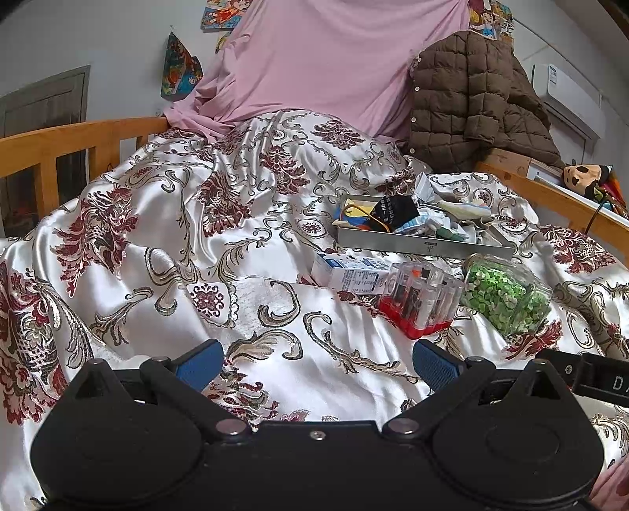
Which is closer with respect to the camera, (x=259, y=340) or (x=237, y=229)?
(x=259, y=340)

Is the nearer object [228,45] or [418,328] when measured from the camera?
[418,328]

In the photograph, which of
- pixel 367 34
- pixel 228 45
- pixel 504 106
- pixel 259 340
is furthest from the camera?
pixel 367 34

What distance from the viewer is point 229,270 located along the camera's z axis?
1.153 feet

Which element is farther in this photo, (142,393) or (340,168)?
(340,168)

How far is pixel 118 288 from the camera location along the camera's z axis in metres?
0.22

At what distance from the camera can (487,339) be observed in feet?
1.04

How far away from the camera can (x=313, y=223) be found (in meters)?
0.56

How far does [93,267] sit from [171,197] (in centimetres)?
17.5

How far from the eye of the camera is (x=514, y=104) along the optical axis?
0.83 meters

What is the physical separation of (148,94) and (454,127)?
4.613ft

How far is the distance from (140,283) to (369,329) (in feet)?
0.76

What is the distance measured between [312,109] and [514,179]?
2.808 ft

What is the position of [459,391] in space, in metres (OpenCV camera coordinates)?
(0.041, 0.035, 0.073)

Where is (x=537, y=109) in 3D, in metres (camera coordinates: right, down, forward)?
(0.915, -0.677, 0.826)

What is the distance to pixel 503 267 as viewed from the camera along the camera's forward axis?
1.263 ft

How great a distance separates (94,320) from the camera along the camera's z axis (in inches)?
7.24

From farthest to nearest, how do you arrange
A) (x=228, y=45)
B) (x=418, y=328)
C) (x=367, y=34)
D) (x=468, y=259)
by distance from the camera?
1. (x=367, y=34)
2. (x=228, y=45)
3. (x=468, y=259)
4. (x=418, y=328)

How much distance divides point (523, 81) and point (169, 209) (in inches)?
53.57

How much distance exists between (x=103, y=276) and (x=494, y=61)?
1.27 metres

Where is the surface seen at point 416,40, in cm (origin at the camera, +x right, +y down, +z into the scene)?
(48.4, -114.5, 106.2)

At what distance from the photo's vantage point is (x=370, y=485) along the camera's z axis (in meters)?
0.04

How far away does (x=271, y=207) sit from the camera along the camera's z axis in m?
0.60
